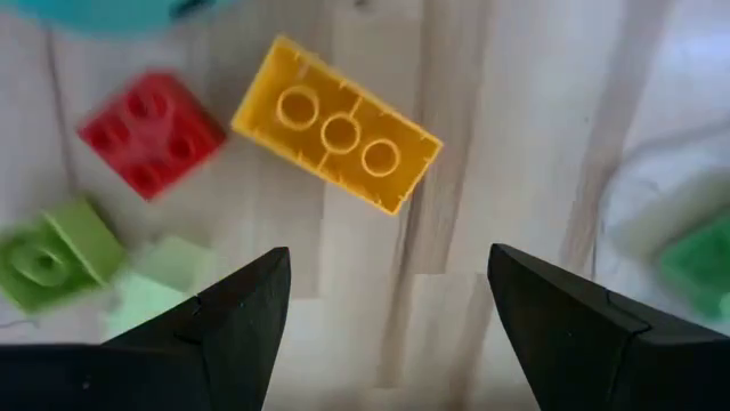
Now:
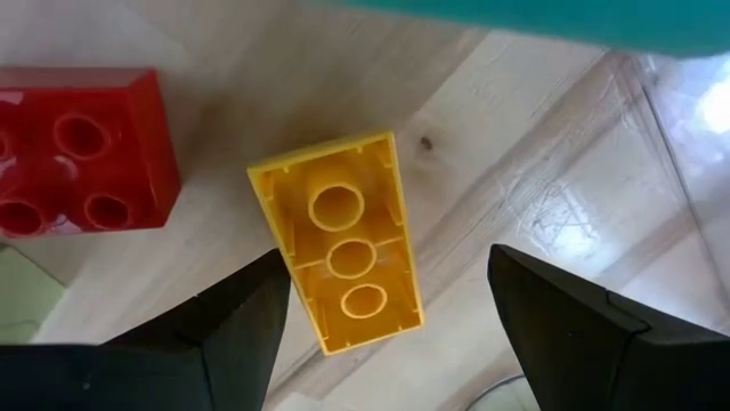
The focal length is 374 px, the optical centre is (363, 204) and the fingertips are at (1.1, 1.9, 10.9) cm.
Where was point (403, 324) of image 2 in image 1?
[426, 155]
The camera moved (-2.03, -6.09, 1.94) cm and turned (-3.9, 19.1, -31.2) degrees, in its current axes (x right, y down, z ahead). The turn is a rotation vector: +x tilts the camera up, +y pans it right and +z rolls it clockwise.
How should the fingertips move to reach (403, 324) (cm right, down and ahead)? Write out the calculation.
Match in image 1: (426, 155)
Lens distortion: small
Corrected for the turn = (426, 155) rotated by (3.9, -19.1, 31.2) degrees = (330, 137)
Parallax in y = 137 - 324 = -187 px
Pixels from centre = 137 - 204 = -67 px
Depth = (focal length · move down - pixels from centre · move ahead) / parallax = (374 · (-6.09) - (-67) · 1.94) / (-187) = (-2277.66 - (-129.98)) / (-187) = -2147.68 / (-187) = 11.5 cm
Right of the camera = (x - centre x) · depth / focal length = (403 - 363) · 11.5 / 374 = 1.2 cm
Down from the camera = (y - centre y) · depth / focal length = (324 - 204) · 11.5 / 374 = 3.7 cm
From the fingertips = (right, down, depth) - fingertips = (1.2, 3.7, 11.5) - (1.1, 1.9, 10.9) = (0.1, 1.8, 0.6) cm
Would the fingertips close on that exact spot? no
